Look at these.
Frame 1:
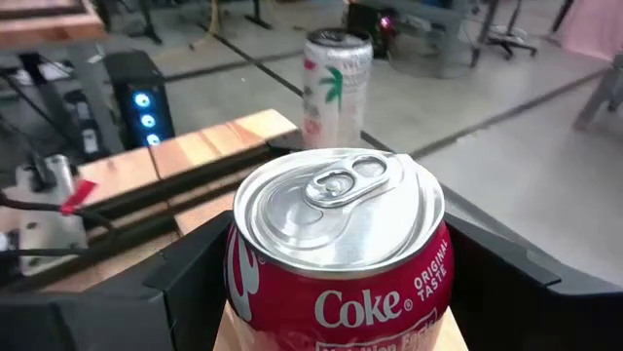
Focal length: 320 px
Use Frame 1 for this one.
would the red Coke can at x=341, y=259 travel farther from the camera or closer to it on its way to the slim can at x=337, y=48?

Farther

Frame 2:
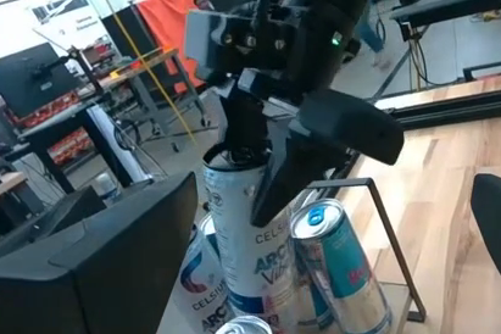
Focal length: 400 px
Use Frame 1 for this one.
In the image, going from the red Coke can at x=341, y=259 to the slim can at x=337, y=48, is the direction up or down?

Up

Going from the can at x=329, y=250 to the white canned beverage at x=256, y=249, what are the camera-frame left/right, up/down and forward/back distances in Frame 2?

5.5 cm to the left, then 1.6 cm up, then 4.7 cm back

